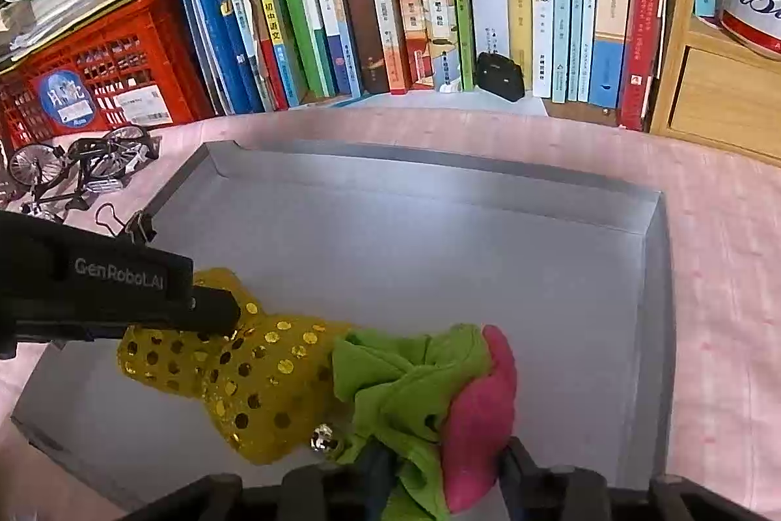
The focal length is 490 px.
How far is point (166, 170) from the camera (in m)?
0.328
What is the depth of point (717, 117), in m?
0.279
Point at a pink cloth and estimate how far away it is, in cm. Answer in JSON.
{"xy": [476, 430], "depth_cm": 12.7}
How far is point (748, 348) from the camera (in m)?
0.211
